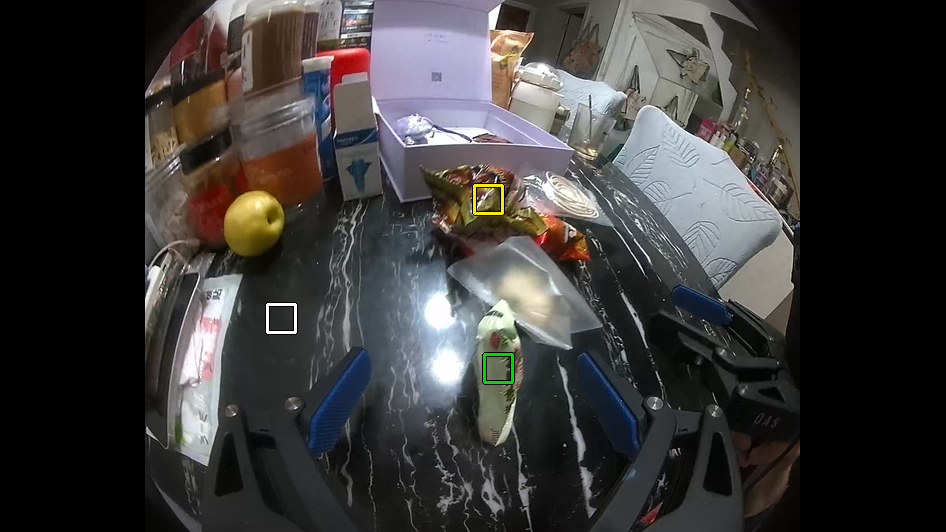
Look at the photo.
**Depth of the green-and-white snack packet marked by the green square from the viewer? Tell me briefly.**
About 9.8 centimetres from the camera.

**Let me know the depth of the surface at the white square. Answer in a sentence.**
It's 13.3 centimetres away.

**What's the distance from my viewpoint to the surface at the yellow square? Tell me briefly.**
15.5 centimetres or so.

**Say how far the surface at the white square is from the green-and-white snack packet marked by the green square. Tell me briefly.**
Best guess: 14.4 centimetres.

